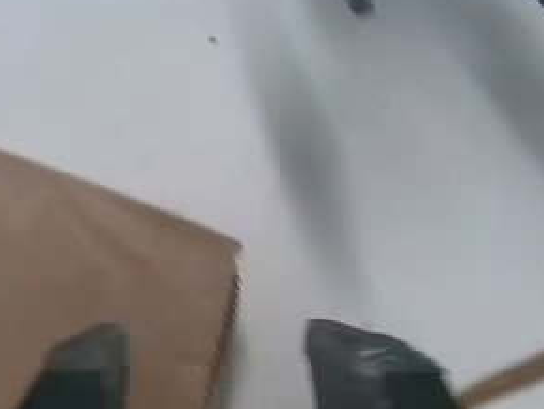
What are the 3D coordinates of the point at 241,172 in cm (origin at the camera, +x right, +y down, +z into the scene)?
(-0.9, -0.9, 22.2)

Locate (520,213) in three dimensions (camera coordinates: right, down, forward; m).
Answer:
(0.058, 0.003, 0.188)

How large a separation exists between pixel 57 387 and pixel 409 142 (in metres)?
0.158

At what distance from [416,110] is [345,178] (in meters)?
0.034

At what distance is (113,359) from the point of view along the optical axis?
8.3 cm

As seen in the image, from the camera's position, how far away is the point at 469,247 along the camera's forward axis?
0.183m

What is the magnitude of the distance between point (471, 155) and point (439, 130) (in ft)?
0.047

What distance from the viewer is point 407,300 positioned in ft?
0.569

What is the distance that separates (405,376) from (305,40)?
207 mm

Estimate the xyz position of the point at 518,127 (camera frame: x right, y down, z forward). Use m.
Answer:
(0.065, -0.020, 0.212)

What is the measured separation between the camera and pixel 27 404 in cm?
7.4

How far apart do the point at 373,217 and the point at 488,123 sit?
0.046 metres

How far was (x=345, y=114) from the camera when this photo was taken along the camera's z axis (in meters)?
0.234

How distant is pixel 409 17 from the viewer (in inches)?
10.51

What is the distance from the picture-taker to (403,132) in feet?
0.725

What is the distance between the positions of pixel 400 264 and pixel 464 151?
4.4 cm

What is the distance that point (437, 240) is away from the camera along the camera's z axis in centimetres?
18.7

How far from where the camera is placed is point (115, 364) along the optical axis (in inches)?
3.19
